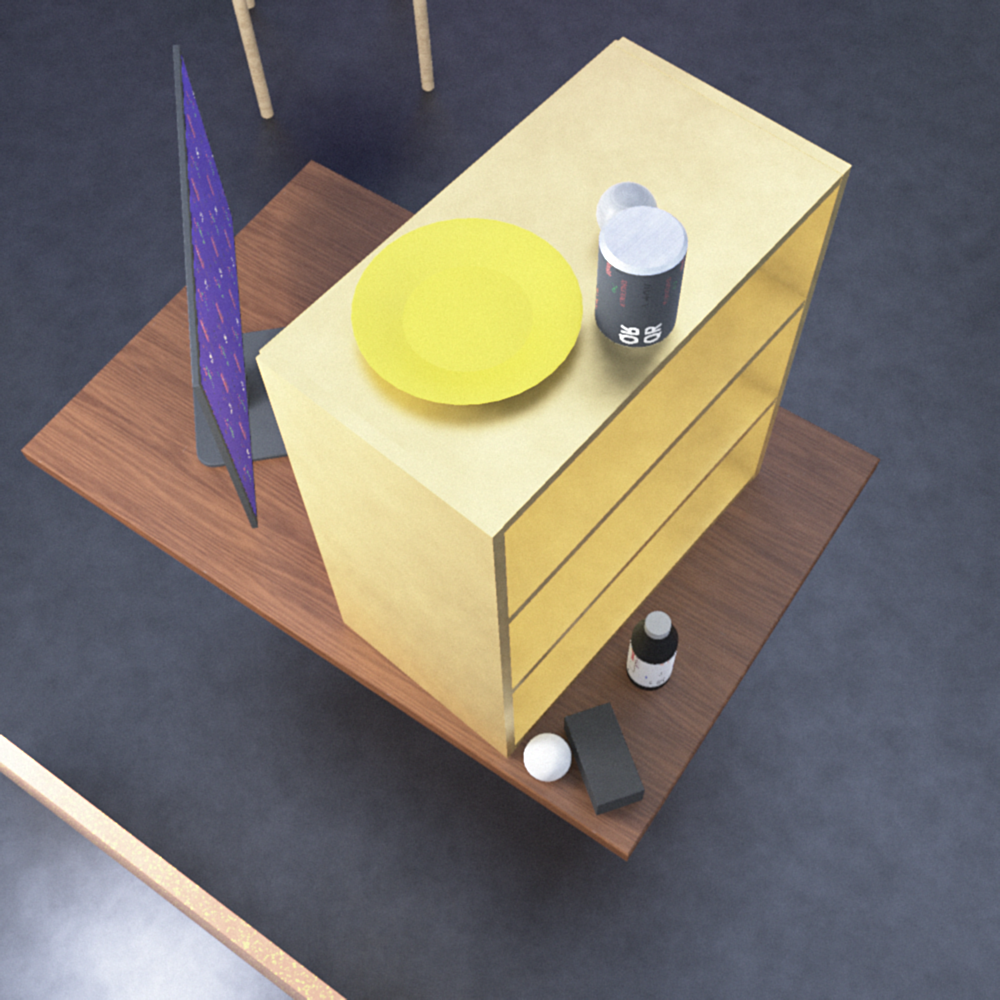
1. Which of the plate at (467,311) and the ball at (547,757) is at the greater distance from the camera?
ball
2. Which of point (539,283) and point (601,627) is at the greater distance from the camera?
point (601,627)
3. Which of the monitor at (219,317) and point (512,895) is at the greater distance from the camera?
point (512,895)
4. Which of point (716,202) and point (603,781) is at the greater distance from the camera?
point (603,781)
